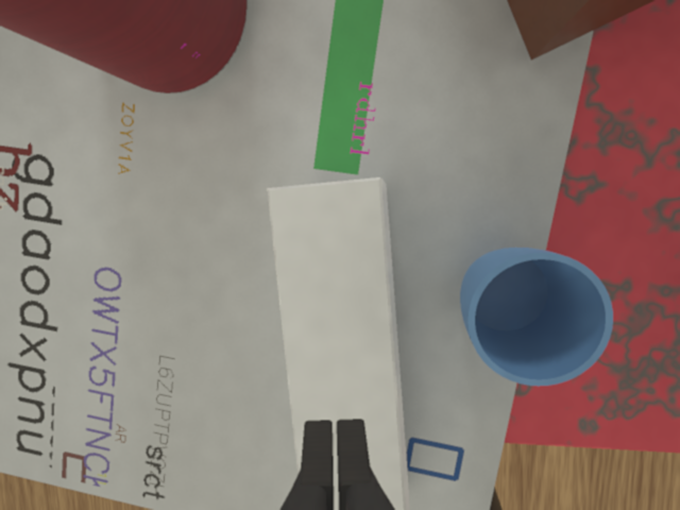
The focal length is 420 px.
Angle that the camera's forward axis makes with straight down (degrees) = 11
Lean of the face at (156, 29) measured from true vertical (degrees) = 0
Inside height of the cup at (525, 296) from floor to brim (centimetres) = 4.2
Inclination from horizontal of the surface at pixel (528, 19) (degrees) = 90
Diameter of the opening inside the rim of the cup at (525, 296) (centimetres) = 4.1
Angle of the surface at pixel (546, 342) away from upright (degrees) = 6
